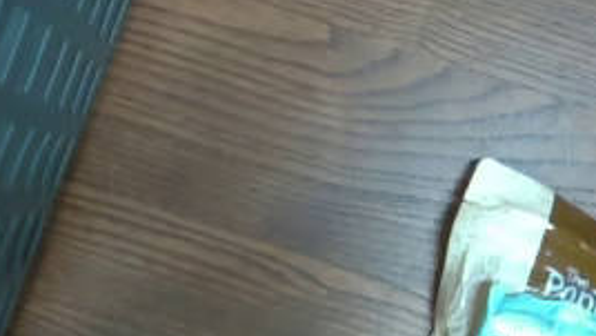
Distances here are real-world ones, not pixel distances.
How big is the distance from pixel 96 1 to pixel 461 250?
8.33 inches

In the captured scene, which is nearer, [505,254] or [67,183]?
[505,254]

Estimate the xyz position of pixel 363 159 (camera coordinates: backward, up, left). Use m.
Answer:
(-0.392, 0.005, -0.036)

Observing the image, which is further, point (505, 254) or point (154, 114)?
point (154, 114)

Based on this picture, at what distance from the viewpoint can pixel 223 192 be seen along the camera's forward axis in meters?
0.393

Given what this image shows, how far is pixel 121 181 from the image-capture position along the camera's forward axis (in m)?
0.396

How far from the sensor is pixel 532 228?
362 mm

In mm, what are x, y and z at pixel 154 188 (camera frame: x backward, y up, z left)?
(-395, -11, 77)

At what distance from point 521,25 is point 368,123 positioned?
0.101 metres

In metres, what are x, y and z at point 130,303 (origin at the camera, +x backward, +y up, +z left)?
(-0.391, -0.073, 0.090)

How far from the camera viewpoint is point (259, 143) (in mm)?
394

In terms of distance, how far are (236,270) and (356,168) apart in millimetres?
85

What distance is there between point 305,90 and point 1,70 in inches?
7.07

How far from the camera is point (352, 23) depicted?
397 millimetres

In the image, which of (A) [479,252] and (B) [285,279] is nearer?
(A) [479,252]

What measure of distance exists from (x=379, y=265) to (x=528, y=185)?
0.089m

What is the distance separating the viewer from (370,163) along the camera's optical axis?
39.2cm

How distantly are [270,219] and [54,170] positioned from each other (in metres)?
0.112

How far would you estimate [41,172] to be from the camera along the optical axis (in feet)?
1.109

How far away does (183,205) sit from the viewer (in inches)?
15.50

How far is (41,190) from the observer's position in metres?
0.348
